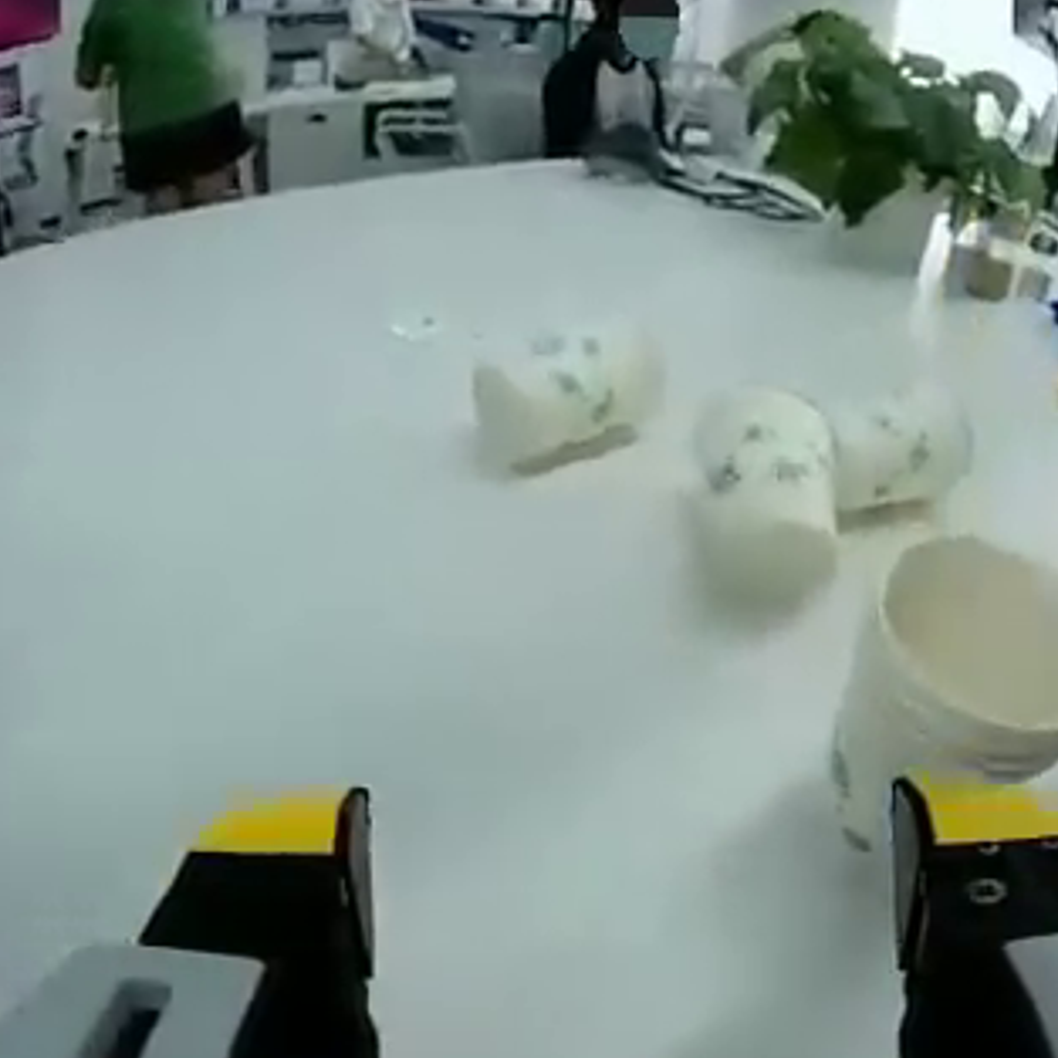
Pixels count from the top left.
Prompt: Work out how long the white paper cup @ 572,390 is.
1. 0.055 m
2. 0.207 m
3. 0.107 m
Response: 3

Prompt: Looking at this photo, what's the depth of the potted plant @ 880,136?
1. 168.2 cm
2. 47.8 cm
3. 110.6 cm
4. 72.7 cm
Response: 4

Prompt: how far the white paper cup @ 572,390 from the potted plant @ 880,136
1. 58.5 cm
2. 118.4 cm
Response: 1

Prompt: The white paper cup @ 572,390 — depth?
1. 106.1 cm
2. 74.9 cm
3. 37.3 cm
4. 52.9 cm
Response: 3

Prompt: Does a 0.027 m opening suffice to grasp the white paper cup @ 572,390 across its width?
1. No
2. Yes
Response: 1

